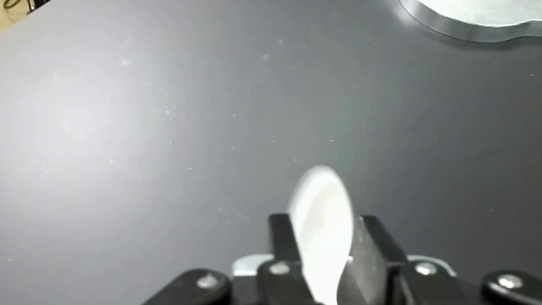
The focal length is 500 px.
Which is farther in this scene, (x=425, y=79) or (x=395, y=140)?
(x=425, y=79)

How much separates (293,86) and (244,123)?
0.213 feet

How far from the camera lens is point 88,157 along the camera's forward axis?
1.232 feet

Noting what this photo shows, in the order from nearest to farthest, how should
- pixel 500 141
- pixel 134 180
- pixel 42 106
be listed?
1. pixel 134 180
2. pixel 42 106
3. pixel 500 141

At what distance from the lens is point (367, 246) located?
6.38 inches

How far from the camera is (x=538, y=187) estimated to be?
407 millimetres

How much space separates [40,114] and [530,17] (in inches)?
18.69

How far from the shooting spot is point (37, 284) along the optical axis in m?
0.305

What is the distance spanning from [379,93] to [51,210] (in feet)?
0.961

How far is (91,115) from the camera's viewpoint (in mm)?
402

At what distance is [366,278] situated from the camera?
0.527 feet

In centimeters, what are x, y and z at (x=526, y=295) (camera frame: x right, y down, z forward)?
(5.9, 3.3, 11.7)

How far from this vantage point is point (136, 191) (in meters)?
0.359

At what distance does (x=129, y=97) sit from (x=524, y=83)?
363mm

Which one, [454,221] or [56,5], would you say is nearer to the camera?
[454,221]

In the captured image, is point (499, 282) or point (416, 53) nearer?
point (499, 282)

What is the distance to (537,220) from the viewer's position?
1.265 feet

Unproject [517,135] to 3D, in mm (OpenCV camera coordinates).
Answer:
(209, -14, 442)

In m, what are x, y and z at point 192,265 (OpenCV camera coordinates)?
(-0.053, 0.075, 0.326)

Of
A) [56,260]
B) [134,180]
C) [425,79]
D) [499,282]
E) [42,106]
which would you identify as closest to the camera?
[499,282]

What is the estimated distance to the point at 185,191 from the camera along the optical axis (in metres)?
0.365

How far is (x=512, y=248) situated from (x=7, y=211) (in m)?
0.360

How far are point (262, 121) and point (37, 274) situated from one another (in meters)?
0.209
